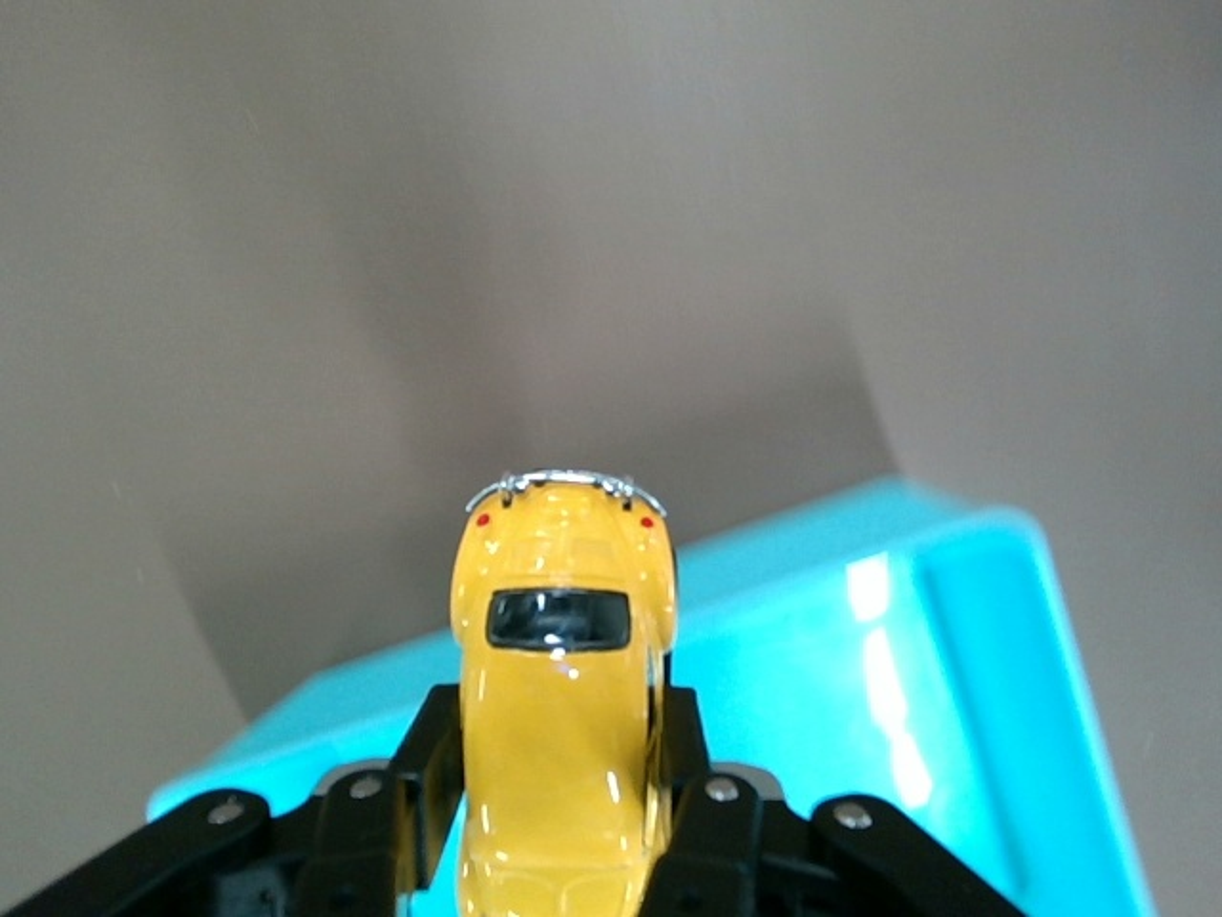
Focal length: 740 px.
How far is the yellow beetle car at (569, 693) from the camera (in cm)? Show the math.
True span ≈ 3.9 cm
Edge pixels: (461, 693), (661, 693)
Span in the image = 661 − 461 = 200 px
Depth = focal length × true span ÷ span in the image = 740 × 3.9 ÷ 200 = 14.4 cm
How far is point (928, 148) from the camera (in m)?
0.301
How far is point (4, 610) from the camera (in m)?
0.361
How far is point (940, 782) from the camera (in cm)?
35.0
